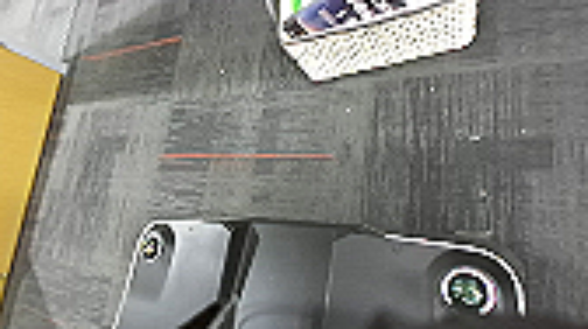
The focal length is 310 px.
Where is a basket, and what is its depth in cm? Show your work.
Position in the image: (383, 29)
Endpoints: (281, 40), (470, 40)
Size in pixels = 470 − 281 = 189 px
True size ≈ 40.9 cm
Depth = focal length × true size / size in pixels = 310 × 40.9 / 189 = 67.1 cm
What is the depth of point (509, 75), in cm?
63.4
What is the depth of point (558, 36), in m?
0.608
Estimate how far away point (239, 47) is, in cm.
99.3
